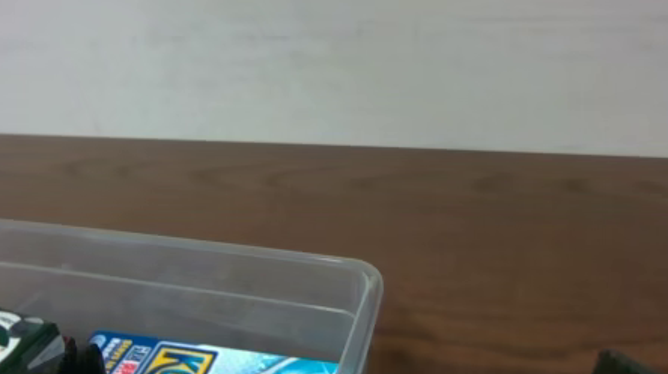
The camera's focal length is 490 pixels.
Measured from the camera, the point at (x=617, y=92) is 52.0 cm away.
Relative to the camera, the white wall at (x=351, y=30) sits at a depth of 57.1 cm.
The point at (x=226, y=278) is at a depth of 30.5 cm.
Between the point at (x=531, y=296) and the point at (x=509, y=15), the nearer to the camera turns out to be the point at (x=531, y=296).
The actual distance between the point at (x=226, y=278) and the point at (x=157, y=27) is close to 46.1 cm.
Comparing how far the point at (x=157, y=27) and the point at (x=39, y=131) are from the camera, the farther is the point at (x=39, y=131).
The scene depth at the point at (x=313, y=14) is 57.7 cm.
